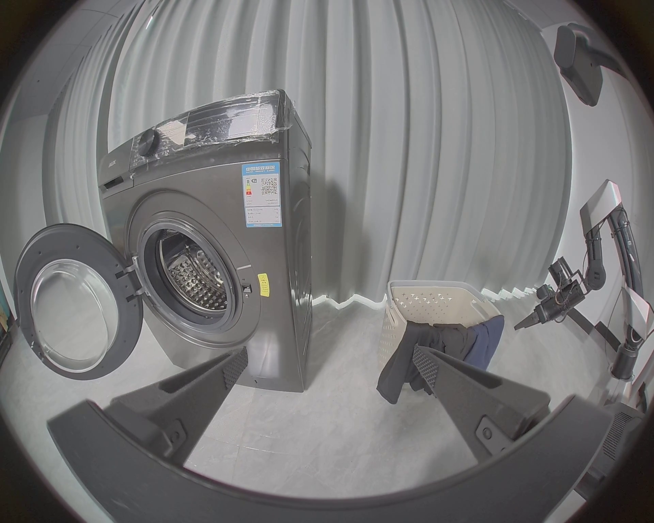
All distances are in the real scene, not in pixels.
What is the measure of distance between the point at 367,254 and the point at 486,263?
34.82 inches

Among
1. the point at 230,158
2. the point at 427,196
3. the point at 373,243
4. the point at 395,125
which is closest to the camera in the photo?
the point at 230,158

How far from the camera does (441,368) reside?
0.068m

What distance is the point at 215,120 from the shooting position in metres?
0.222

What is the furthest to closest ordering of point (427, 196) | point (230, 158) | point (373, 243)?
1. point (373, 243)
2. point (427, 196)
3. point (230, 158)

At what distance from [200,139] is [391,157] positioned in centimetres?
78.6

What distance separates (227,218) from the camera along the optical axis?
302 millimetres

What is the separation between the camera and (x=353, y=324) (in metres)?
0.927

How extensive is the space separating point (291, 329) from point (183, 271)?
0.473 metres

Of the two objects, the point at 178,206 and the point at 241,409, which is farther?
the point at 241,409

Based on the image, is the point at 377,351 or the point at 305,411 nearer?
the point at 305,411

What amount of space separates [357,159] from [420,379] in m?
0.915

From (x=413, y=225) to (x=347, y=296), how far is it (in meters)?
0.566

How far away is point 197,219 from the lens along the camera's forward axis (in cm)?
31.1

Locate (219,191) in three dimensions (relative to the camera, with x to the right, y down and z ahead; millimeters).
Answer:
(-194, -125, 279)

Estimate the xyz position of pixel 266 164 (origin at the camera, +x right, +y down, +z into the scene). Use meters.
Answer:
(-0.099, -0.158, 0.260)

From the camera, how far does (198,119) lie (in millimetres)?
221

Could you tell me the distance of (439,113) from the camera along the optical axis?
2.015ft

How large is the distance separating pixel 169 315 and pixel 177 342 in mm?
132

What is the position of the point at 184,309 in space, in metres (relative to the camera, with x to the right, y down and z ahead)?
(-0.458, 0.158, 0.464)

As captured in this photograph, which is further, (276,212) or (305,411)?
(305,411)

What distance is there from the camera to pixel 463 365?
0.202 feet

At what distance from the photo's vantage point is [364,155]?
2.553ft
